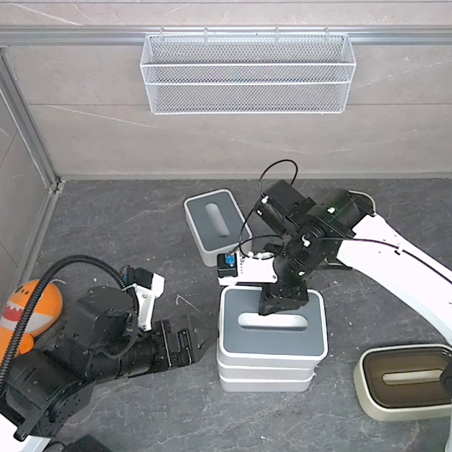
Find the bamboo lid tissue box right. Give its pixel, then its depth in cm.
(228, 369), 80.1 cm
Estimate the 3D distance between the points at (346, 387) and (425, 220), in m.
0.513
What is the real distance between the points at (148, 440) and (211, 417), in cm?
12.1
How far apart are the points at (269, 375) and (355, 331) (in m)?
0.240
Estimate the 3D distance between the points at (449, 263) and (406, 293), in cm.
63.1
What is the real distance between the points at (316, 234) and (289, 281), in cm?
14.8
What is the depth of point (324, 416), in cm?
83.3
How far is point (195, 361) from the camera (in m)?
0.578
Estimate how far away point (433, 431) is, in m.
0.818
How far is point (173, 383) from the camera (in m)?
0.871
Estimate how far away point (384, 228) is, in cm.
54.3
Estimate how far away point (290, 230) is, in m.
0.602
